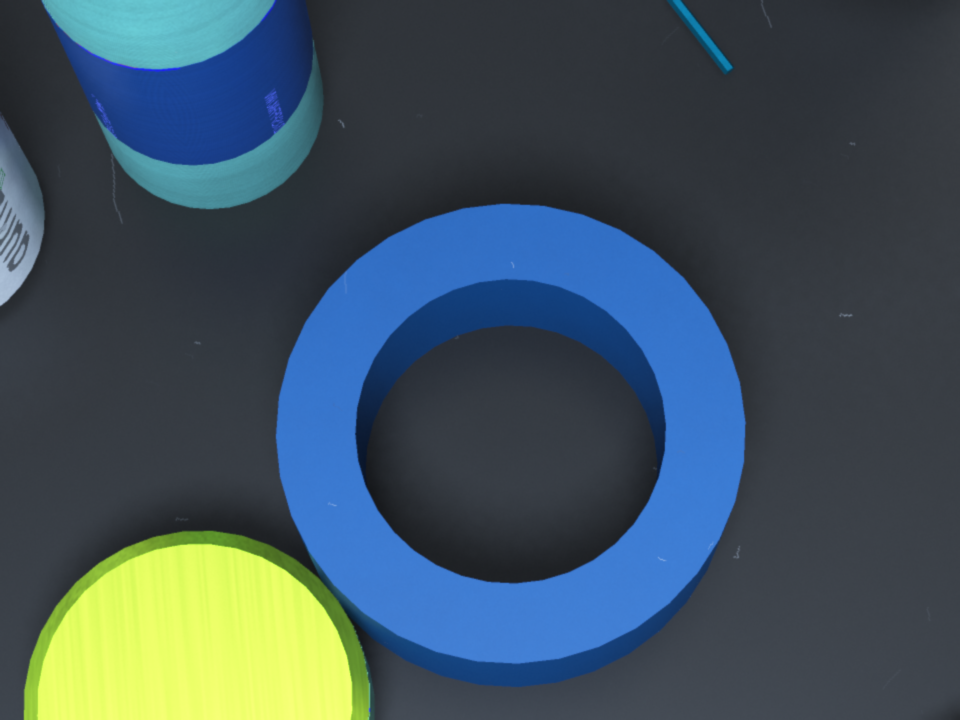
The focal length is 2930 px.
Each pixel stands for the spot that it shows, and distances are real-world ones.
A straight line from the point at [711, 83] to the point at [237, 203] would be 13 centimetres long.
The point at [278, 433] lies at roughly 72 centimetres from the camera.
The photo places the point at [90, 612] at a depth of 72 centimetres.
The point at [256, 506] is at a depth of 76 centimetres.
Along the camera's viewing axis, the point at [128, 353] is 77 centimetres out.
In this image, the depth of the point at [711, 83] is roughly 78 centimetres.
Measured from the camera, the point at [615, 247] is 73 centimetres away.
